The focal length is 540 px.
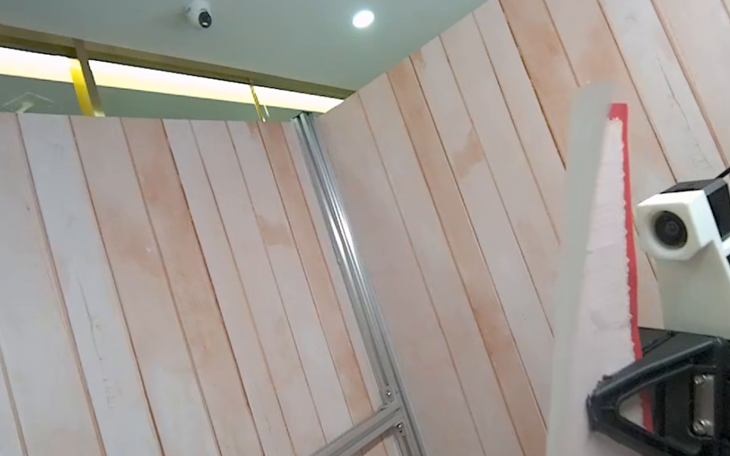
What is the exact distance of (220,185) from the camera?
2.990ft

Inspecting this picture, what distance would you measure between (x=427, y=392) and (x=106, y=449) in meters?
0.506

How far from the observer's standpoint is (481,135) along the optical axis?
87.5 cm

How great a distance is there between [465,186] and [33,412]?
2.091 feet

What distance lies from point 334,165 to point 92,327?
1.647ft

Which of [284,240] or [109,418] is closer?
[109,418]

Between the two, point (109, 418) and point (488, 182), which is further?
point (488, 182)

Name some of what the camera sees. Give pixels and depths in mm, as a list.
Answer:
- pink sheet [586, 376]: 232 mm

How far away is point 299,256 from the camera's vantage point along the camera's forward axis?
975 mm

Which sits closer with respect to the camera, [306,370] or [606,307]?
[606,307]

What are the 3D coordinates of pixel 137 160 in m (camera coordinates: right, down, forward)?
(-0.323, -0.093, 0.825)

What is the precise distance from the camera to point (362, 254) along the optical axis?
103.8 cm

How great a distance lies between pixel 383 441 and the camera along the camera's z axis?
0.961 m

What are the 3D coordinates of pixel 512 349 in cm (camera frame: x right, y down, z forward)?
(24.4, 18.5, 87.1)

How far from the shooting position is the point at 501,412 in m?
0.889

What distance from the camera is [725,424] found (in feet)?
0.805

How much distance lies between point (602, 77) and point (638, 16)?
89 millimetres

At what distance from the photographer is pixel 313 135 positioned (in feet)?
3.493
